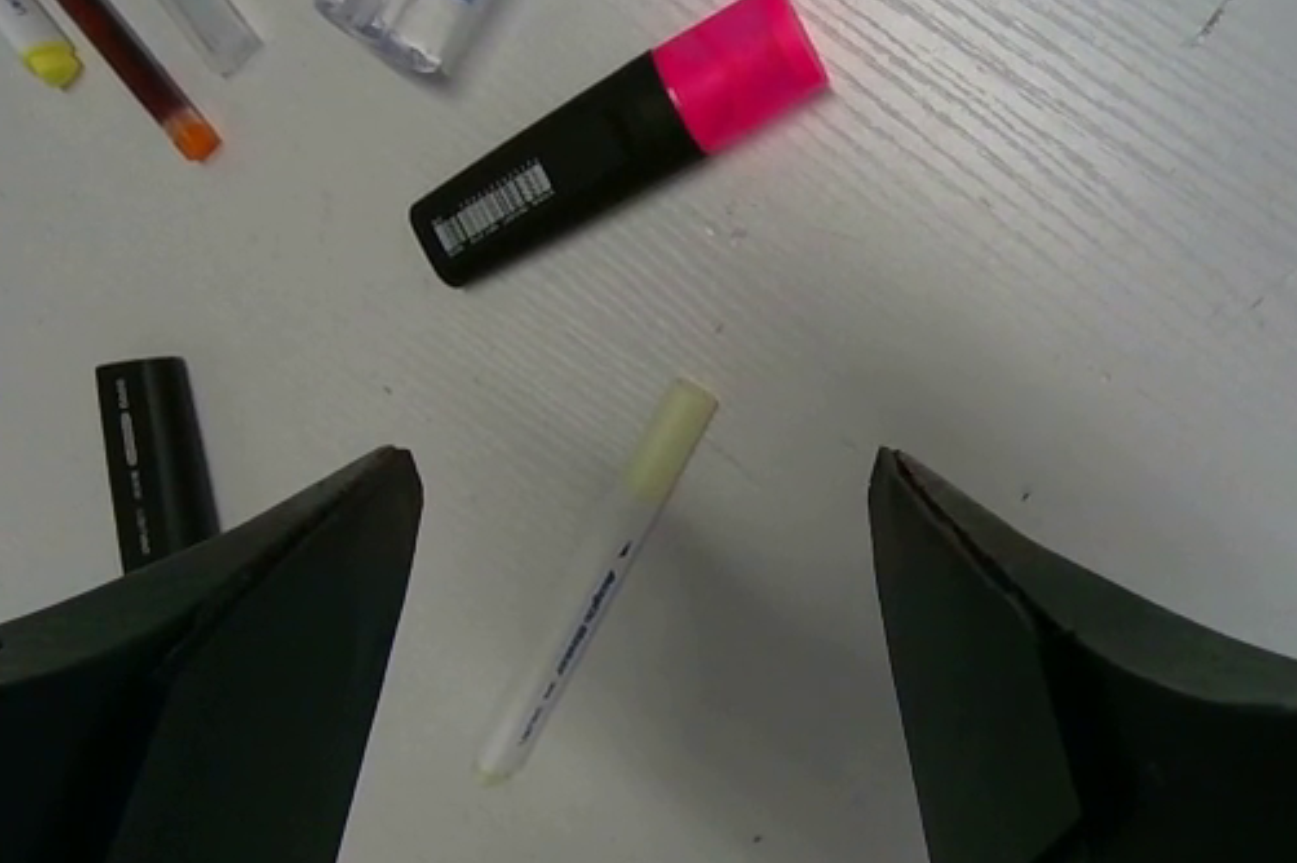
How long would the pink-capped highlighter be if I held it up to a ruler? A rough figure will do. 10 cm
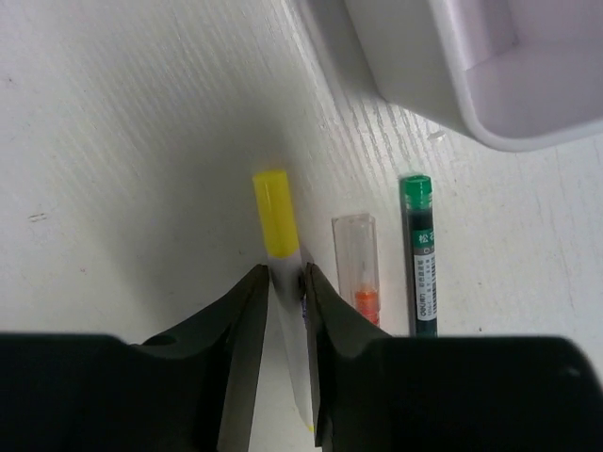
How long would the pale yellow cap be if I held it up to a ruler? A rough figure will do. 3 cm
